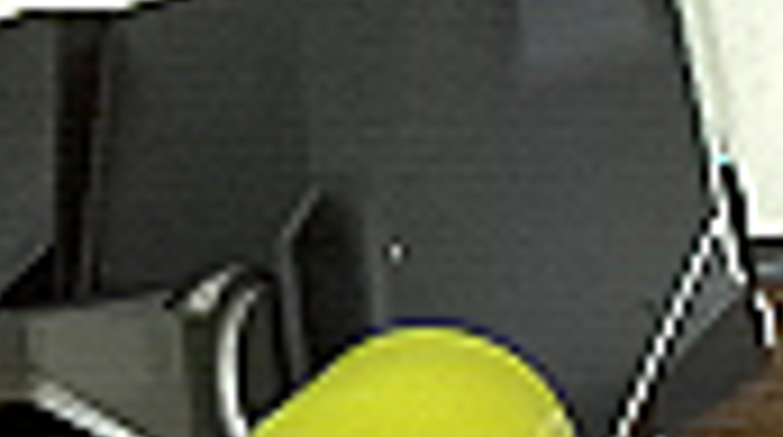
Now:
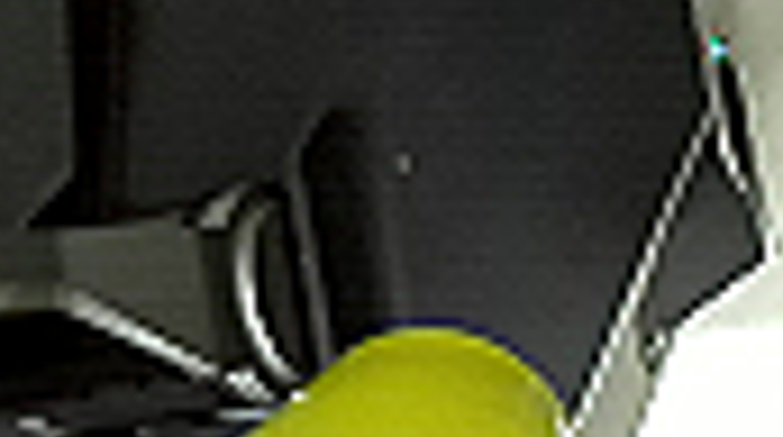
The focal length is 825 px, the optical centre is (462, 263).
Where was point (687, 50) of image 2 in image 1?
[695, 158]
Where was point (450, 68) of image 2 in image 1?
[450, 159]
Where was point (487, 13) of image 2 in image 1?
[489, 107]
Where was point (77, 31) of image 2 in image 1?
[66, 101]
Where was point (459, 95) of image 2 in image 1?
[458, 187]
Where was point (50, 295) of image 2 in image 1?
[16, 386]
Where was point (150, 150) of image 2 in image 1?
[132, 225]
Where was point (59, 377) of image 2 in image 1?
out of view
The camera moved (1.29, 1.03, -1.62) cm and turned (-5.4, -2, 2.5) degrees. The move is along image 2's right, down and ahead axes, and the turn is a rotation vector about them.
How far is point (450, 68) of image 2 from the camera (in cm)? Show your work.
Same point in image 1: (450, 159)
Lens distortion: small
With the camera's turn undone = (450, 159) rotated by (5.4, 2, -2.5) degrees = (473, 79)
Shift in x = 473 - 450 = 23 px
Pixels from centre = 473 - 462 = 11 px
Depth = (focal length * move right - pixels from centre * move ahead) / shift = (825 * 1.29 - 11 * (-1.62)) / 23 = (1064.25 - (-17.82)) / 23 = 1082.07 / 23 = 47.0 cm
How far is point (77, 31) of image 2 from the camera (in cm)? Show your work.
Same point in image 1: (66, 101)
Lens distortion: small
With the camera's turn undone = (66, 101) rotated by (5.4, 2, -2.5) degrees = (84, 39)
Shift in y = 39 - 31 = 8 px, too small to triangulate
Depth: about 58.9 cm
